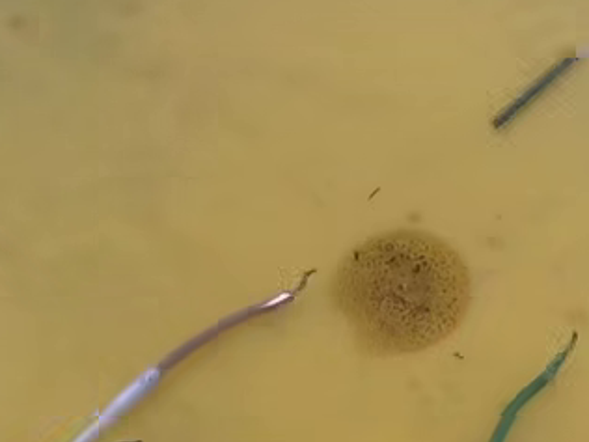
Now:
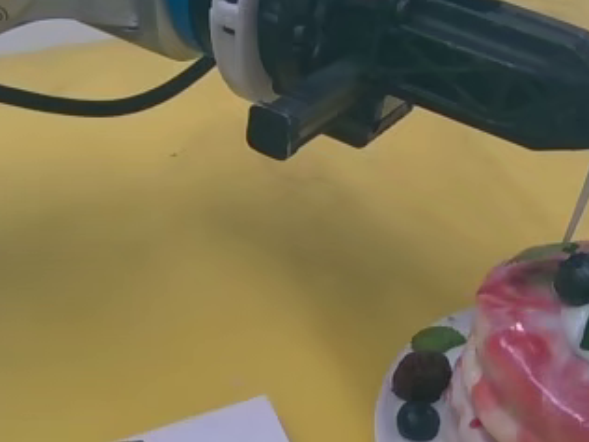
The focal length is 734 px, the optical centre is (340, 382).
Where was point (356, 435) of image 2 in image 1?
out of view
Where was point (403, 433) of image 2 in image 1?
out of view
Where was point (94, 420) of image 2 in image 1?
out of view
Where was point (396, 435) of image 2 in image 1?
out of view
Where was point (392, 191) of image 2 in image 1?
out of view
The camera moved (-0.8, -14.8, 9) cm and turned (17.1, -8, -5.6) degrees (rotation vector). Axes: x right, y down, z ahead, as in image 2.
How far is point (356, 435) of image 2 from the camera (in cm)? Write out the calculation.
Same point in image 1: out of view, so can't triangulate
Depth ~ 25.2 cm
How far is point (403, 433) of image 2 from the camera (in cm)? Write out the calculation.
Same point in image 1: out of view, so can't triangulate
Depth ~ 23.8 cm
